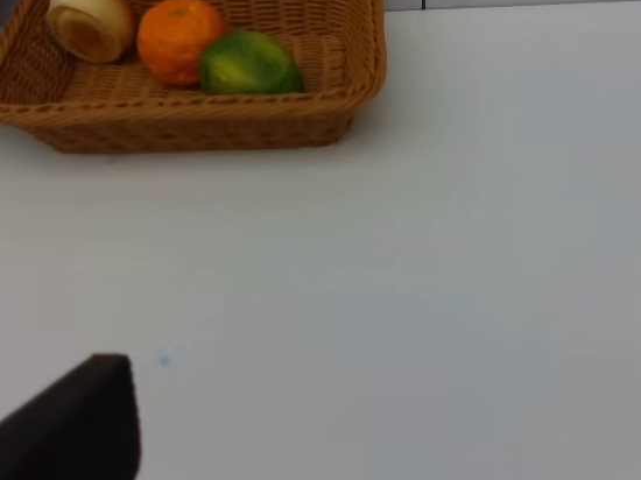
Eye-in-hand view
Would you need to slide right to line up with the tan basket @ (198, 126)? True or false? False
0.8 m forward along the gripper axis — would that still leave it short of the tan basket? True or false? False
